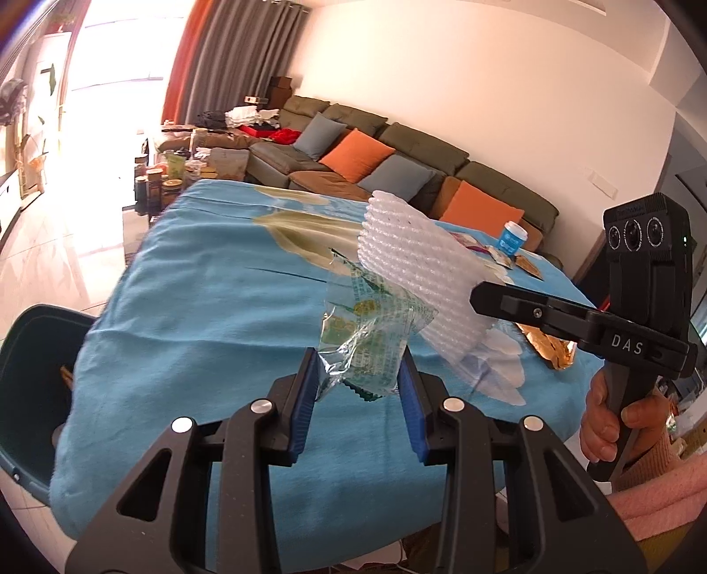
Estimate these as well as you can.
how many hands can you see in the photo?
just one
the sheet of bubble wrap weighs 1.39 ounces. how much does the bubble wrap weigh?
1.39 ounces
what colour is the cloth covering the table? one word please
blue
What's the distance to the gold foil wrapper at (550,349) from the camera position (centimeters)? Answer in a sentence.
The depth of the gold foil wrapper at (550,349) is 25.1 centimeters.
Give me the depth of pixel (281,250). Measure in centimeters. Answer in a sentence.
Pixel (281,250) is at a depth of 26.3 centimeters.
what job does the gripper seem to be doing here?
it seems to be clearing bits of packaging off the table.
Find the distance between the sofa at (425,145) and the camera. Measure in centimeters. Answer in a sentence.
The distance from the camera to the sofa at (425,145) comes out to 174.5 centimeters.
